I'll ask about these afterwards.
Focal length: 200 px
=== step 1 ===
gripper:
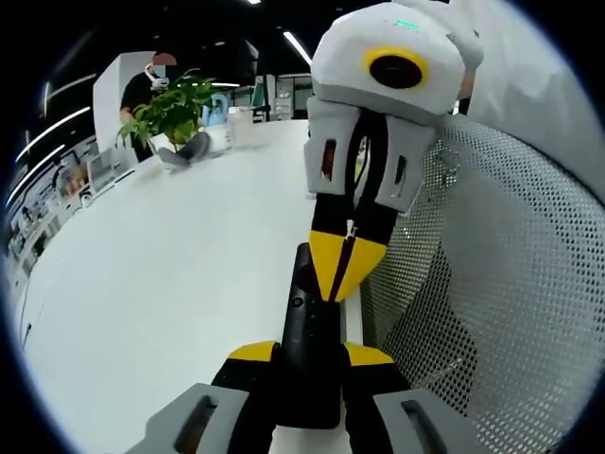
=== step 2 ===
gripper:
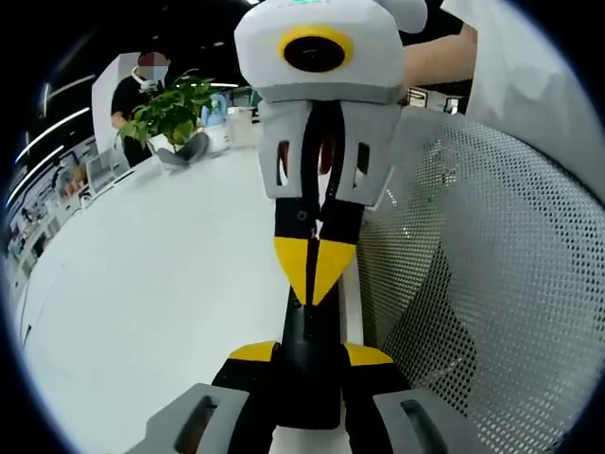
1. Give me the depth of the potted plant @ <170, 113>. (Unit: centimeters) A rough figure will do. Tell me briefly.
Estimated at 38 cm.
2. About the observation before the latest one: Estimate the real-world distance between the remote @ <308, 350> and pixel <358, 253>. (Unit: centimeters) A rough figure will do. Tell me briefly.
It comes to 6 cm.
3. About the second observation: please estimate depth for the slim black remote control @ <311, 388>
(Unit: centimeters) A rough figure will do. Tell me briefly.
It's roughly 8 cm from the lens.
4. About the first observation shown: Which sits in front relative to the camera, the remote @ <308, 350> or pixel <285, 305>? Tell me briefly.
It looks like the remote @ <308, 350> is nearer.
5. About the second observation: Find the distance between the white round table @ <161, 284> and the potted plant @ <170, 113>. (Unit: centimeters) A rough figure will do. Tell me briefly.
Estimated: 56 cm.
